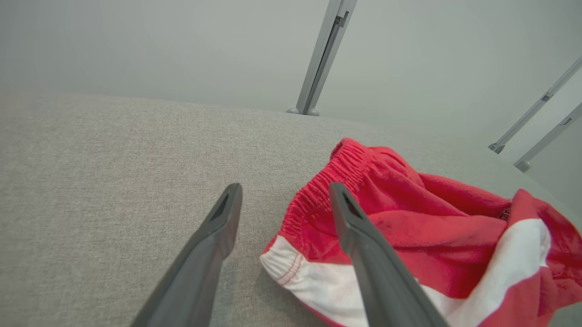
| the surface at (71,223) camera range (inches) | 6 |
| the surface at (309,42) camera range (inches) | 22 |
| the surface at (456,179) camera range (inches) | 13 |
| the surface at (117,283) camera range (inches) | 5 |
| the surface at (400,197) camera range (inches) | 6 |
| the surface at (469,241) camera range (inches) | 6 |
